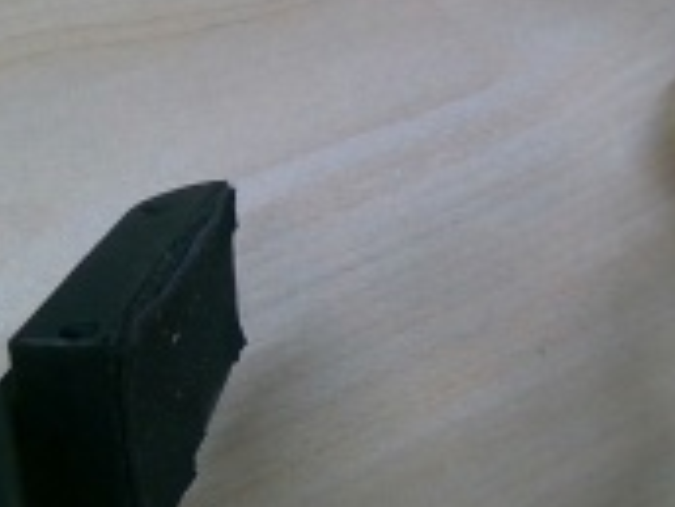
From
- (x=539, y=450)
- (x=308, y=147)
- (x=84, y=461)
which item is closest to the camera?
(x=84, y=461)

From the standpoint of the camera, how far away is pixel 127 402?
72 millimetres

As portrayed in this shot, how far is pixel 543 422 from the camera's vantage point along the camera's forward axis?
0.375ft

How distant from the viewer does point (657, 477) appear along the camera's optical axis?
111 millimetres

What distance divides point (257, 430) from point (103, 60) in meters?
0.066

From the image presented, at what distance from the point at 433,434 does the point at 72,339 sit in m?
0.057

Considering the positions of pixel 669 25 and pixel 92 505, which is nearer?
pixel 92 505

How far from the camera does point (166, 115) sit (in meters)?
0.136

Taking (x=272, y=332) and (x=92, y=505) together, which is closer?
(x=92, y=505)

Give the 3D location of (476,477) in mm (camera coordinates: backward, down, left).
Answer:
(-112, 29, -18)

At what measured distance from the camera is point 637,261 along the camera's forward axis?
12.3 cm

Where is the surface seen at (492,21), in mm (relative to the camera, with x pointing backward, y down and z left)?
(-142, -40, -27)

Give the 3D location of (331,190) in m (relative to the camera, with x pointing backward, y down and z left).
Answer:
(-0.130, -0.010, 0.001)

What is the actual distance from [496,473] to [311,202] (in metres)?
0.047

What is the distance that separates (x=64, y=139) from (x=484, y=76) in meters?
0.067

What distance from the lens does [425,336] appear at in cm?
12.0

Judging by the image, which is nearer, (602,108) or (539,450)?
(539,450)

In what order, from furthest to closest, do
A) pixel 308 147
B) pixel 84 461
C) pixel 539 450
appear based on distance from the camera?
pixel 308 147 → pixel 539 450 → pixel 84 461

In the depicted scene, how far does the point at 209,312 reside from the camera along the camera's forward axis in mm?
89

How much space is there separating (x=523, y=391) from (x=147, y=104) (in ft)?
0.238

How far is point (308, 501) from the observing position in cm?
11.1

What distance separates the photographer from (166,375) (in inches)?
3.09

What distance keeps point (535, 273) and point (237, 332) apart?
45mm
